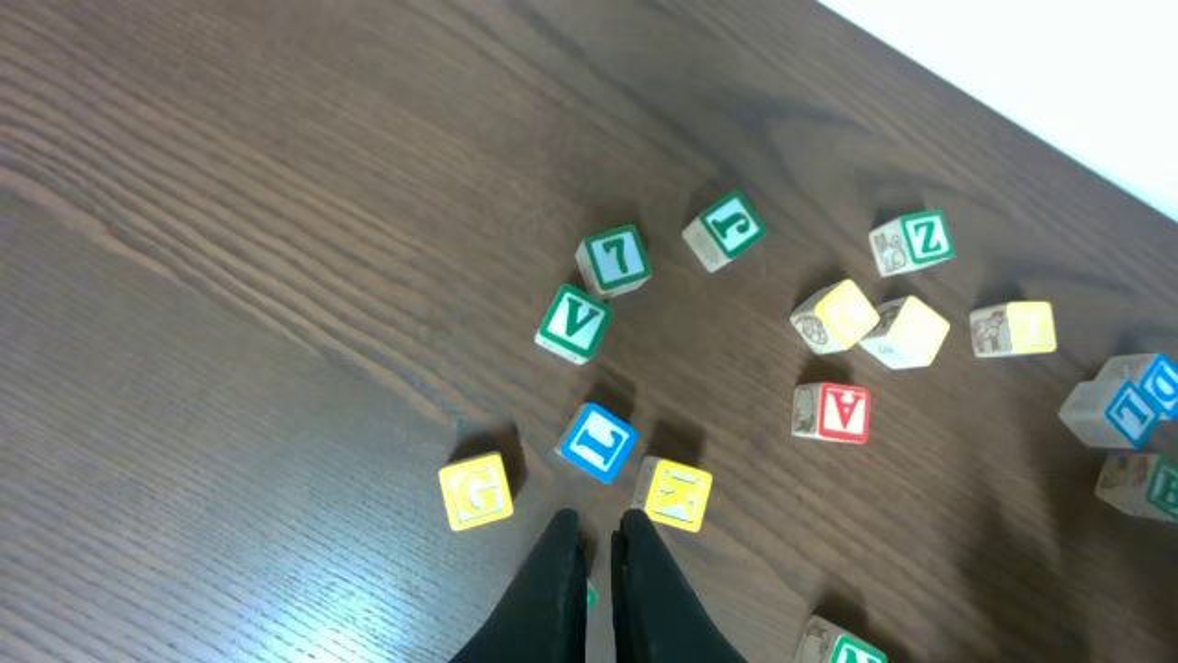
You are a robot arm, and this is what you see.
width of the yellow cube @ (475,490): 31 mm
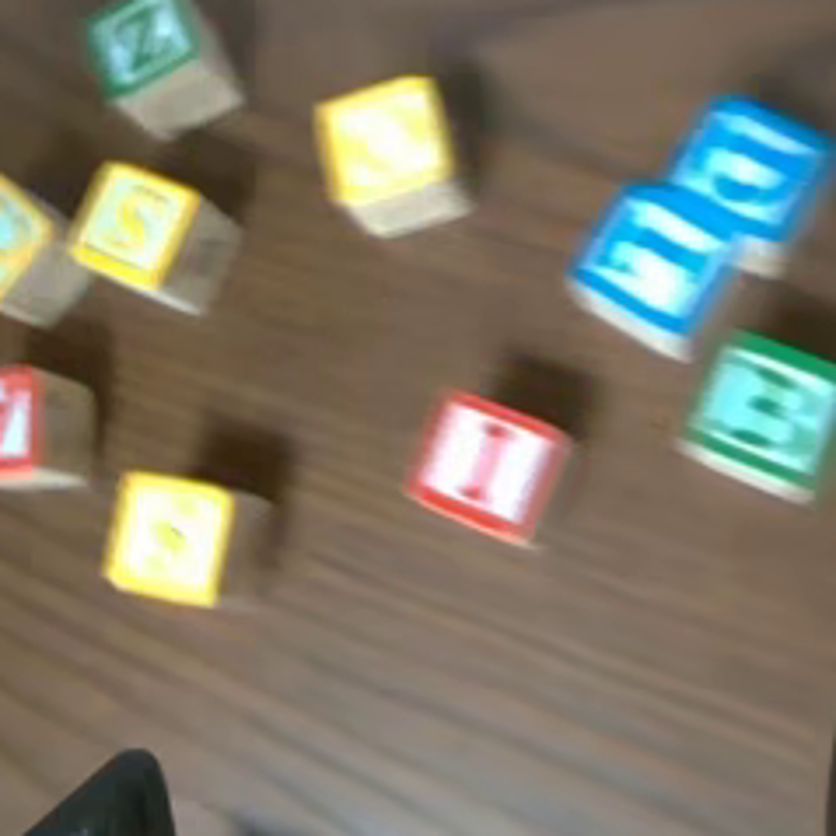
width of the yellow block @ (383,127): 35 mm
